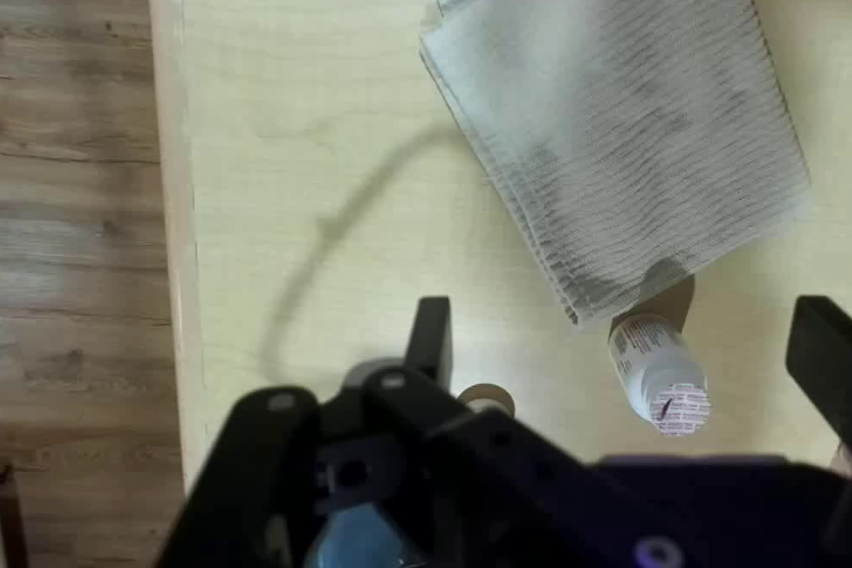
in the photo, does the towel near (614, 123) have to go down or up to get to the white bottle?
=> Down.
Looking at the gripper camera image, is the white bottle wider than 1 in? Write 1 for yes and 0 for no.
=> 1
